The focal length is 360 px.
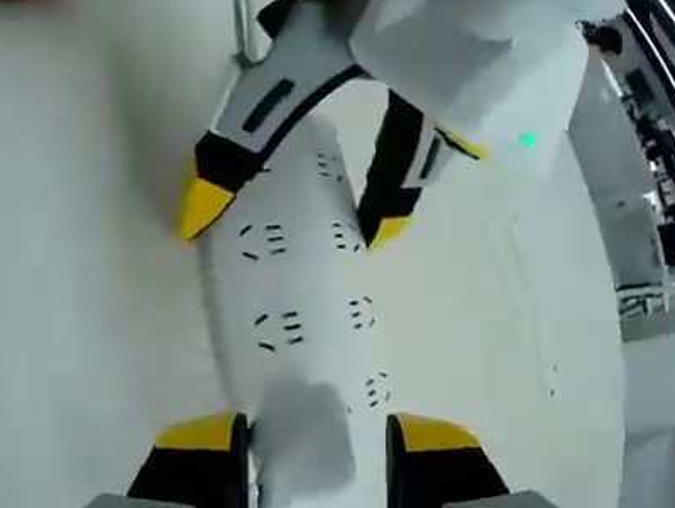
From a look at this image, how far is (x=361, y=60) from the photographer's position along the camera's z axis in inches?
3.65

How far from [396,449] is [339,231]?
13.3cm

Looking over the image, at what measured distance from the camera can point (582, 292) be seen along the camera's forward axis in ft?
1.75

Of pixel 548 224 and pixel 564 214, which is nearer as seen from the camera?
pixel 548 224

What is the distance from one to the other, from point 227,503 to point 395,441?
53 millimetres

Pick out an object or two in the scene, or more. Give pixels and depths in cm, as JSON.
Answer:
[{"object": "charger", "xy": [305, 436], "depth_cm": 15.3}, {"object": "strip", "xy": [301, 300], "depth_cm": 17.5}]

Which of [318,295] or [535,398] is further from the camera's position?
[535,398]

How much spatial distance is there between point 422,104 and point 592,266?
750 millimetres

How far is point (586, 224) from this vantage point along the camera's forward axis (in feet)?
2.16

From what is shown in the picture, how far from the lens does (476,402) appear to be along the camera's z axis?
281mm

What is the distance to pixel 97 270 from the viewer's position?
5.75 inches

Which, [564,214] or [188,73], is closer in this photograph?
[188,73]

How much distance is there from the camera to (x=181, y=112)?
0.19 m

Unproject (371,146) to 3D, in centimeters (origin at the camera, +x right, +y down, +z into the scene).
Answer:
(2.8, -8.7, 28.2)

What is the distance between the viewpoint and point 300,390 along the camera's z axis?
0.16m

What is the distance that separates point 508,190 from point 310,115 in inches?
12.17

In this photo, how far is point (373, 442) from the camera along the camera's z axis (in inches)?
6.86

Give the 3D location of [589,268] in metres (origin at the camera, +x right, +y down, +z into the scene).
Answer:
(0.515, 0.025, 0.598)
